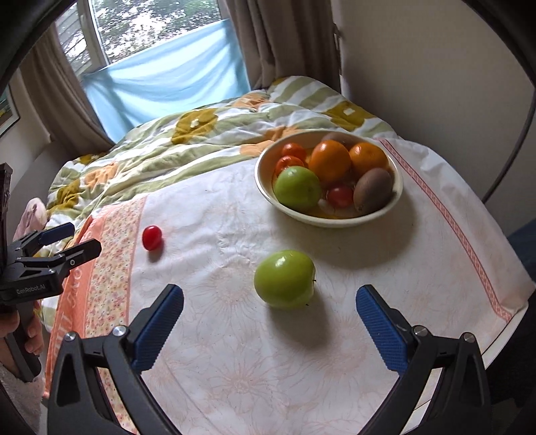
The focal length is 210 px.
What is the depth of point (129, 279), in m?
0.23
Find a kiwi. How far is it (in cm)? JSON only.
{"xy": [373, 191], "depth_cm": 20.0}
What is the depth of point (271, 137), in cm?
71.4
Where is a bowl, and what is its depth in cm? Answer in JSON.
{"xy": [268, 167], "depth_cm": 28.7}
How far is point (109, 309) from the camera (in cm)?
20.8
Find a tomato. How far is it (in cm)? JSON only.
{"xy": [151, 238], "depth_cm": 24.8}
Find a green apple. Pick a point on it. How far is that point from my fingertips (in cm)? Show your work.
Where the fingertips would meet: at (270, 285), depth ≈ 12.9 cm
Green apple: at (285, 278), depth ≈ 16.0 cm
Forward = object depth - fingertip depth = 16.0 - 12.9 = 3.1 cm
Right of the fingertips ≈ 1.2 cm
Down from the fingertips ≈ 0.4 cm
Straight-line distance = sqrt(forward^2 + right^2 + down^2) = sqrt(3.1^2 + 1.2^2 + 0.4^2) = 3.3 cm
